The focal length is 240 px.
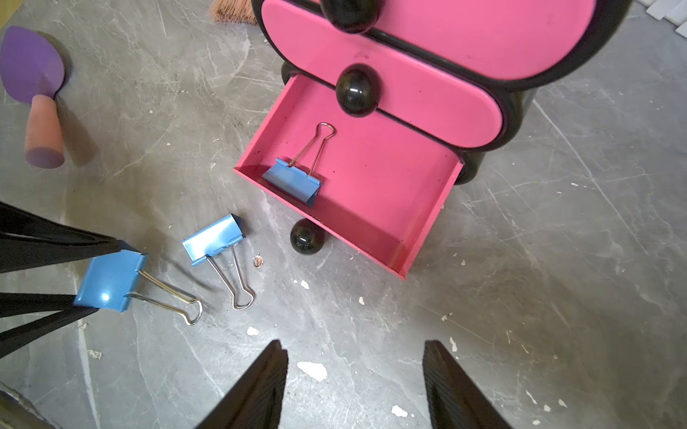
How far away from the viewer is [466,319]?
0.211 metres

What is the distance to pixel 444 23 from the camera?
110 millimetres

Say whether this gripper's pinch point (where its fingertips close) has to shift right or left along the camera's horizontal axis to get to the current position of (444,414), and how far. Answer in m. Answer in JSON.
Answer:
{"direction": "right", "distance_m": 0.029}

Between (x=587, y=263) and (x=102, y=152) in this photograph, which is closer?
(x=587, y=263)

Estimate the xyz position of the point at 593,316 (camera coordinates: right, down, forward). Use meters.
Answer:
(0.208, 0.081, 0.206)

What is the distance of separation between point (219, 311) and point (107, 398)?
0.114 metres

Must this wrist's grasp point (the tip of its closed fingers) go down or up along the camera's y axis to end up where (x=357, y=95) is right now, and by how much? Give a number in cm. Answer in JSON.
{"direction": "up", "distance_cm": 12.2}

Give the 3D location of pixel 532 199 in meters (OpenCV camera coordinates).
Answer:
(0.175, -0.014, 0.232)

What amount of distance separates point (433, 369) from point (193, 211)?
257mm

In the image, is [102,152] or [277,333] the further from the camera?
[102,152]

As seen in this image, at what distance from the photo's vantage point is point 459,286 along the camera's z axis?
0.218 m

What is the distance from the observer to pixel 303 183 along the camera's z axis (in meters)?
0.227

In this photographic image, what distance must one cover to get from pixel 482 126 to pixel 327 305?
6.98 inches

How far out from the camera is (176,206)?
0.821 feet

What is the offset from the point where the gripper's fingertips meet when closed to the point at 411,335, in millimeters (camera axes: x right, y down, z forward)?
(53, 47, 115)

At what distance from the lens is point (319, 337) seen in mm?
213

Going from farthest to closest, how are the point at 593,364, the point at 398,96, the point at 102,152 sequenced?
the point at 102,152 → the point at 593,364 → the point at 398,96

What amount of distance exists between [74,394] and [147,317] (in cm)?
8.0

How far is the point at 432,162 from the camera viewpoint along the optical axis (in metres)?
0.231

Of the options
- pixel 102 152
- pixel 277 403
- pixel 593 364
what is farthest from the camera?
pixel 102 152

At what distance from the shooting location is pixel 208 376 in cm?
21.1

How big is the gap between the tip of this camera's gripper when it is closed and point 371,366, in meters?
0.132

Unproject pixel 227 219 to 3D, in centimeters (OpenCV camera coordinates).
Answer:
(-11.4, 0.4, 22.6)

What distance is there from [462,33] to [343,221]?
15.7 cm

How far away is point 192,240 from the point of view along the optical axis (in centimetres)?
22.5

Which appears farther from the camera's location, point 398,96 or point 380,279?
point 380,279

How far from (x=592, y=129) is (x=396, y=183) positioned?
209mm
